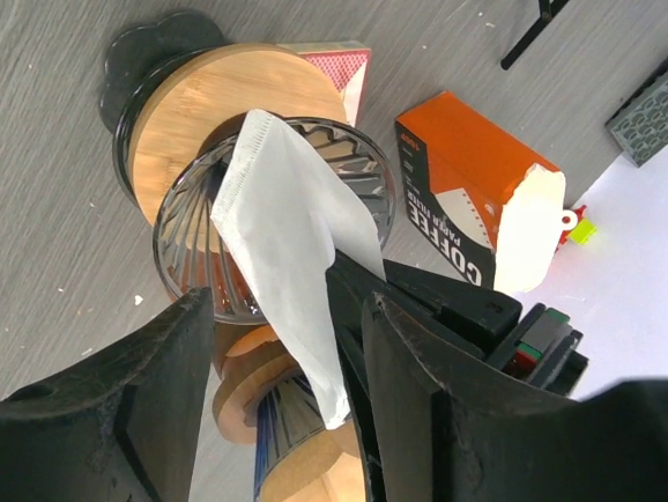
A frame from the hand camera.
[request] Teleop here, how wide is the orange box at (484, 189) so I can set the jaws in mm? Tell me briefly.
[reply] Around 152 mm across.
[request] The orange box at (484, 189) — depth in mm? Tell me briefly.
[reply] Depth: 355 mm.
